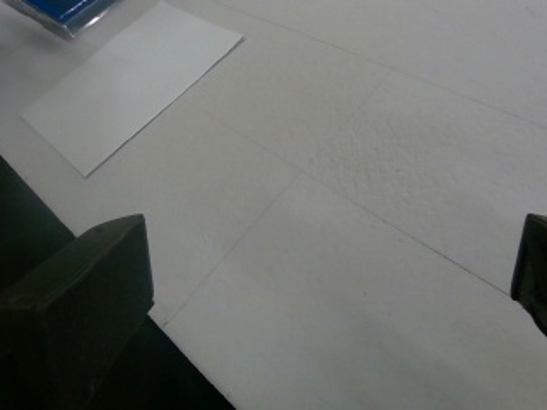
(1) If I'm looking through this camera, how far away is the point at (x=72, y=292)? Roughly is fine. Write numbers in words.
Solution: Seven centimetres.
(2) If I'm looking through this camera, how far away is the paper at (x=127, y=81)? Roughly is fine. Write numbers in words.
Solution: Twenty-eight centimetres.
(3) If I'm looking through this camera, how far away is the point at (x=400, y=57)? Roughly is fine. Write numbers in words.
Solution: Twenty-three centimetres.
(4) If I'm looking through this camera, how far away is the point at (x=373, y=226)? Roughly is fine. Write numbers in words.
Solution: Eighteen centimetres.
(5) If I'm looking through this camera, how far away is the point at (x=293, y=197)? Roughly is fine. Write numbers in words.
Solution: Twenty centimetres.
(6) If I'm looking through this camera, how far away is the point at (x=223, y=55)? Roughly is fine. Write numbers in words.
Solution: Twenty-seven centimetres.
